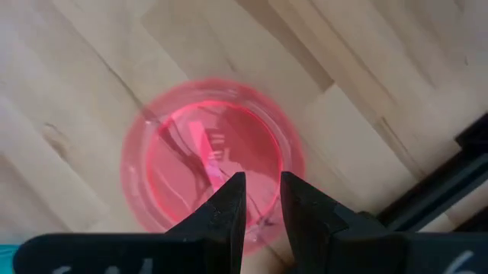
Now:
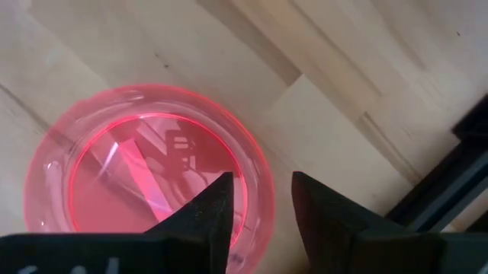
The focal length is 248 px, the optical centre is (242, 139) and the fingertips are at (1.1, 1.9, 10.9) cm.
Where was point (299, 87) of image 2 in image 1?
[331, 94]
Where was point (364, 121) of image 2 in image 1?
[380, 123]
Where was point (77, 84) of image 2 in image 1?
[166, 76]
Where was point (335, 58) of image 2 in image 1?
[362, 73]
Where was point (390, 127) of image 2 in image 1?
[402, 131]
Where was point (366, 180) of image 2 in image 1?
[379, 171]
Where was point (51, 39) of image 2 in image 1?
[153, 43]
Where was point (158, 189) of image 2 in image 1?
[215, 163]
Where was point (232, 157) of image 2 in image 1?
[275, 142]
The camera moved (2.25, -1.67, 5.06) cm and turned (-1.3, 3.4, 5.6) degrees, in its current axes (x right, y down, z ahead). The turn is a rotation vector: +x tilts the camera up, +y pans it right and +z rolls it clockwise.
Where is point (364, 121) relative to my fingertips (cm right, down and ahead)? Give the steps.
In image 1: (380, 123)
Lens distortion: small
With the camera's turn undone = (380, 123) rotated by (1.3, -3.4, -5.6) degrees = (359, 106)
Disparity in y = 106 − 121 = -15 px
Pixels from centre = 106 − 139 = -33 px
Depth = (focal length × move down − pixels from centre × move ahead) / disparity = (248 × (-1.67) − (-33) × 5.06) / (-15) = (-414.16 − (-166.98)) / (-15) = -247.18 / (-15) = 16.5 cm
Right of the camera = (x − centre x) × depth / focal length = (364 − 242) × 16.5 / 248 = 8.1 cm
Down from the camera = (y − centre y) × depth / focal length = (121 − 139) × 16.5 / 248 = -1.2 cm
Offset = (right, down, depth) − fingertips = (8.1, -1.2, 16.5) − (1.1, 1.9, 10.9) = (7.0, -3.1, 5.6) cm
Is that point where the fingertips would close? no
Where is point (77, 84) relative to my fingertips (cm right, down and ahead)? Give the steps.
In image 1: (166, 76)
Lens distortion: small
With the camera's turn undone = (166, 76) rotated by (1.3, -3.4, -5.6) degrees = (143, 77)
Disparity in x = 143 − 77 = 66 px
Pixels from centre = 143 − 242 = -99 px
Depth = (focal length × move right − pixels from centre × move ahead) / disparity = (248 × 2.25 − (-99) × 5.06) / 66 = (558 − (-500.94)) / 66 = 1058.94 / 66 = 16.0 cm
Right of the camera = (x − centre x) × depth / focal length = (77 − 242) × 16.0 / 248 = -10.6 cm
Down from the camera = (y − centre y) × depth / focal length = (84 − 139) × 16.0 / 248 = -3.5 cm
Offset = (right, down, depth) − fingertips = (-10.6, -3.5, 16.0) − (1.1, 1.9, 10.9) = (-11.7, -5.4, 5.1) cm
Is that point where the fingertips would close? no
